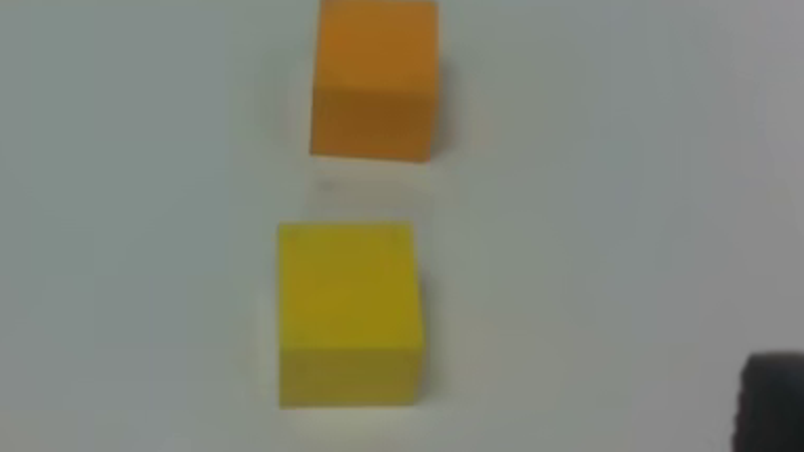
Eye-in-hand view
In the camera's view, which direction should the gripper travel to get farther from the orange cube located at (376, 74), right or left?
Answer: left
If the gripper swept sideways toward the orange cube located at (376, 74), which of its sides, left or right, would the gripper reach last, as seen from the camera?
Answer: right
